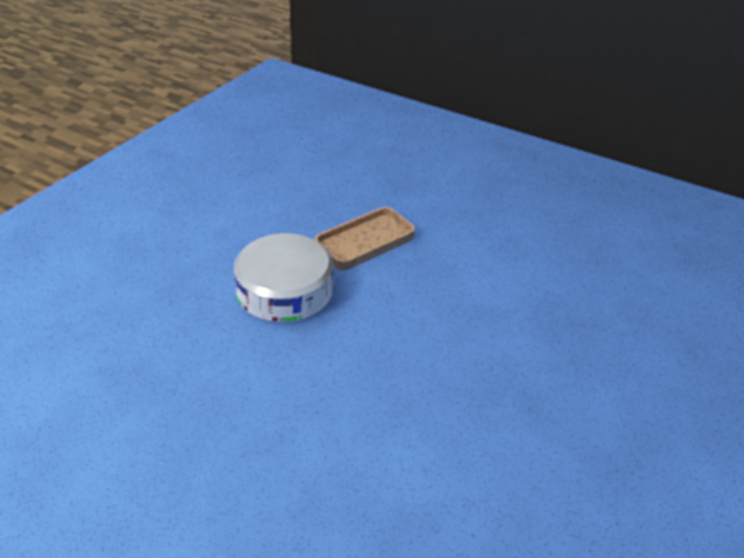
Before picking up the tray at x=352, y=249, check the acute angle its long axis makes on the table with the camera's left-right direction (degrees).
Approximately 38°.
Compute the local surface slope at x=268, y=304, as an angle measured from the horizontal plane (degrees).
Approximately 90°.
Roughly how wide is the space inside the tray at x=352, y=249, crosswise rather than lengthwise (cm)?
Approximately 4.3 centimetres.
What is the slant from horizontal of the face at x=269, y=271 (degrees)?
Approximately 0°.
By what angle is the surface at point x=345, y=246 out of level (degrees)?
Approximately 0°.
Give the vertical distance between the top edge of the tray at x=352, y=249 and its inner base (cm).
Approximately 0.8 centimetres.
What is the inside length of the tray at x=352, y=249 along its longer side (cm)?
Approximately 8.6 centimetres.
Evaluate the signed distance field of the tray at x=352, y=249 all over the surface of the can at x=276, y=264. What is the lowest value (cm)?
Approximately 1.2 centimetres.
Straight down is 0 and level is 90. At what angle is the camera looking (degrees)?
Approximately 49°.
